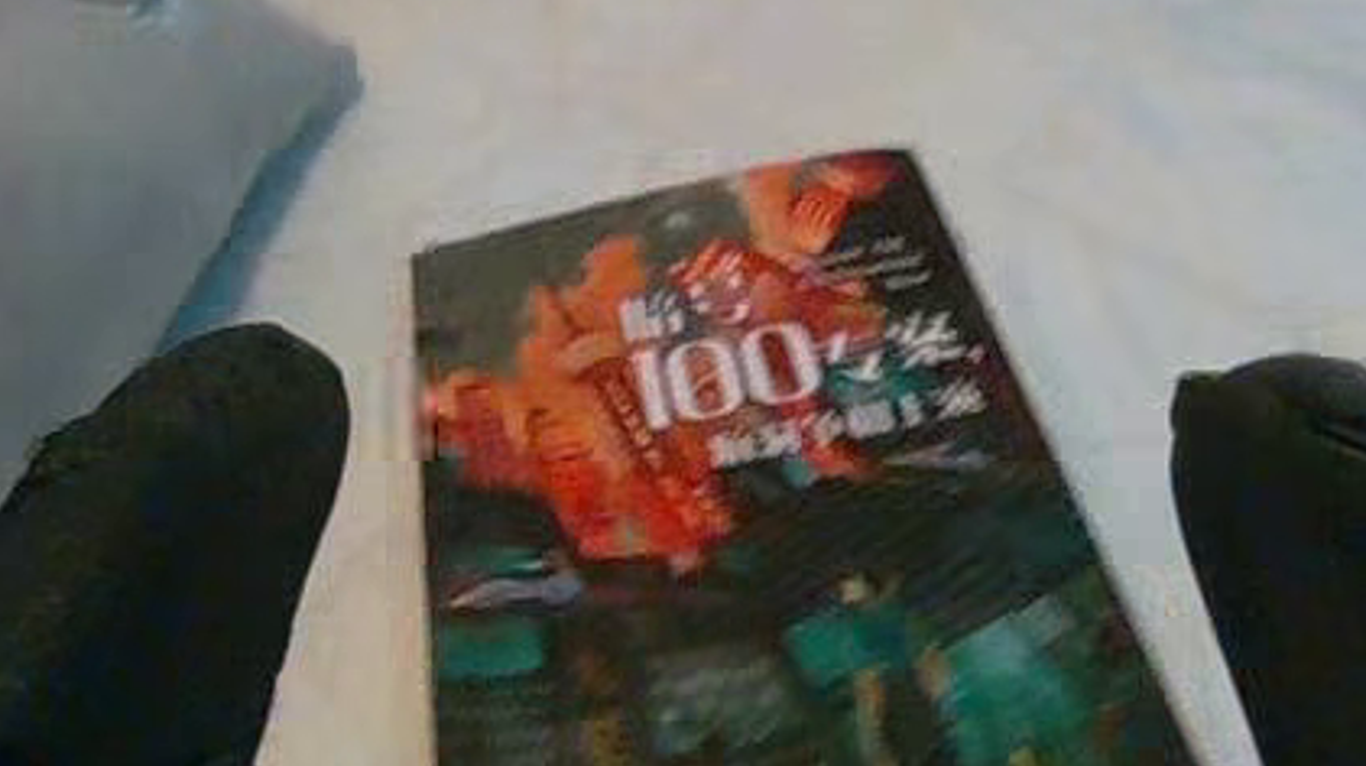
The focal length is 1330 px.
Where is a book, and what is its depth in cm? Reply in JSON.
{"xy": [809, 718], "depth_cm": 26.3}
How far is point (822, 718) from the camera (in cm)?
26.3
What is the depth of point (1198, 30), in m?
0.42
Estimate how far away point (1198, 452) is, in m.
0.10
